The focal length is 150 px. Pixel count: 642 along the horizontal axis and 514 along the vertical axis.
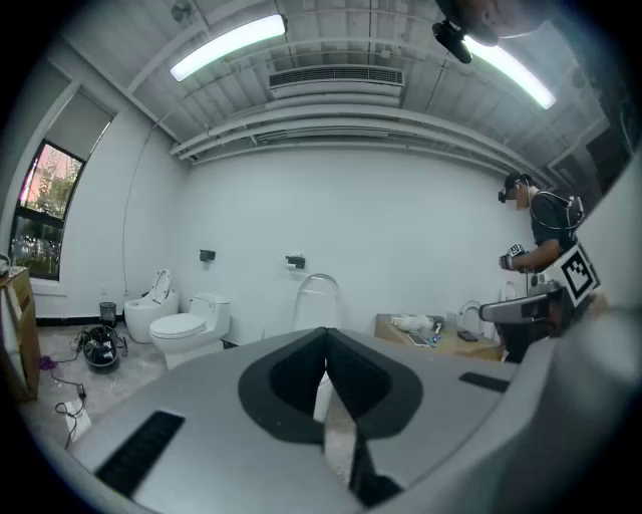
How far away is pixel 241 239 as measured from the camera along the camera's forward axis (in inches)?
61.91

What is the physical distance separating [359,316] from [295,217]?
3.820 feet

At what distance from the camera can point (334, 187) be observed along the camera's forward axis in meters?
1.530

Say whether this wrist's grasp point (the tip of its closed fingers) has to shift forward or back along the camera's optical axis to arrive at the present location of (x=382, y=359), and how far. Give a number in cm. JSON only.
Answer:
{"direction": "back", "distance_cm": 4.5}

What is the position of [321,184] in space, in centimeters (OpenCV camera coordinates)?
(-2.2, -78.4, 155.3)

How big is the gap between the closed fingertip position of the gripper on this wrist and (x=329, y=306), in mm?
1097

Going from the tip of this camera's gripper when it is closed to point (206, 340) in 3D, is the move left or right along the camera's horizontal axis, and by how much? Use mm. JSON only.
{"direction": "left", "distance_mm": 1009}

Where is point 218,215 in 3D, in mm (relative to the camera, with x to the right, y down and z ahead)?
(-1340, -521, 1668)

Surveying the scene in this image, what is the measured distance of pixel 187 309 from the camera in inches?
60.13

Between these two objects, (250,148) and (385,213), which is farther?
(250,148)

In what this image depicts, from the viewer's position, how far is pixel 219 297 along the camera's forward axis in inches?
49.81

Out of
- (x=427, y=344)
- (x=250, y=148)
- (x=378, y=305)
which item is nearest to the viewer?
(x=427, y=344)

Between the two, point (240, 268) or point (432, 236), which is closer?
point (432, 236)

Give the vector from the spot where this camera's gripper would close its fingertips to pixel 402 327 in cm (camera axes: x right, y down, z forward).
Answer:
(50.8, 41.3, 75.8)

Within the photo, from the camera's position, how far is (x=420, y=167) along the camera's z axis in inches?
57.47

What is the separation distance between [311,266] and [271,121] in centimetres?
173.4

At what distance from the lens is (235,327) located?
1.431m

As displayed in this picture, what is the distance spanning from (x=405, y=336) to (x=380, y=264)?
2.403ft

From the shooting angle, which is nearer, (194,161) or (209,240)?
(209,240)

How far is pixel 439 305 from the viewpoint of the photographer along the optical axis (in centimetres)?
123.0

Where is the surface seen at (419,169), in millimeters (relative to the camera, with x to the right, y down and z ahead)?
(1128, -1022, 1457)

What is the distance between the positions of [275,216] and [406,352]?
1.667 m

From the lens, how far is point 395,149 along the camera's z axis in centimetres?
153.1

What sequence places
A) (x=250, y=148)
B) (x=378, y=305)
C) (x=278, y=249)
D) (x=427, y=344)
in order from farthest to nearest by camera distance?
1. (x=250, y=148)
2. (x=278, y=249)
3. (x=378, y=305)
4. (x=427, y=344)

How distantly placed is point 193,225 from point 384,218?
243.6 cm

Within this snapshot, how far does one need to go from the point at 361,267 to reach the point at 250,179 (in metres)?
1.703

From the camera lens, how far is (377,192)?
4.815 feet
